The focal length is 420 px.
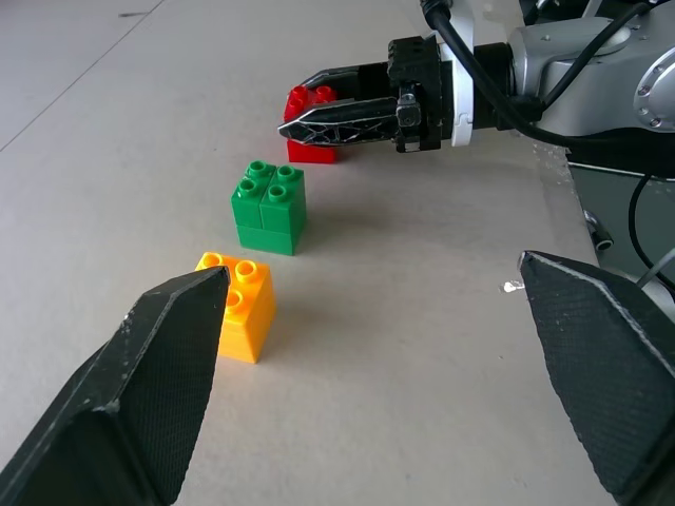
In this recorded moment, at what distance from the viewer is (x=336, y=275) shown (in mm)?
220

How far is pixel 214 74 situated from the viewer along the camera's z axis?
35.1 centimetres

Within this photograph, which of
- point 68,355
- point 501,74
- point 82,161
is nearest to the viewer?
point 68,355

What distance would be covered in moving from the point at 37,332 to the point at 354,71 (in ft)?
0.741

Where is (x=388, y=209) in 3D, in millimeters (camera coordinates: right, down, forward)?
(30, -28, 251)

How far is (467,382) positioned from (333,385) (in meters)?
0.059

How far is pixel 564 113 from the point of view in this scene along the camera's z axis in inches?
8.83

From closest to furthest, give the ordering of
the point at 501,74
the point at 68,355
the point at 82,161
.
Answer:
1. the point at 68,355
2. the point at 501,74
3. the point at 82,161

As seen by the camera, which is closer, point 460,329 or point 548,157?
point 460,329

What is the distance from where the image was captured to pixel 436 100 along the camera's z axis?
0.220 m

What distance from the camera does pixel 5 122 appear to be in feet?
0.989

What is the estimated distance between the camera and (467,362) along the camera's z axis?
188 mm

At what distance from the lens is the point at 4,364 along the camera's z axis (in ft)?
0.605

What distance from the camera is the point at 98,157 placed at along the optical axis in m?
0.279

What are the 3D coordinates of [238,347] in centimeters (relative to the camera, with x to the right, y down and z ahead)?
(-4.3, 4.0, 18.0)

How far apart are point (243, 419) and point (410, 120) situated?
16.7 cm

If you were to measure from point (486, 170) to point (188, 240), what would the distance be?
0.193 meters

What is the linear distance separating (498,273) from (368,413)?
10.3 centimetres

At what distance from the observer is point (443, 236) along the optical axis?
9.36 inches

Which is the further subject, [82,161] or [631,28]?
[82,161]

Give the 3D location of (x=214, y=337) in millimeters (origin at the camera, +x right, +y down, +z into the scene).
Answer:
(-27, 18, 90)

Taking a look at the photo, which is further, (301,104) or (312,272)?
(301,104)

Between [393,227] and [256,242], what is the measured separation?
7.9 cm
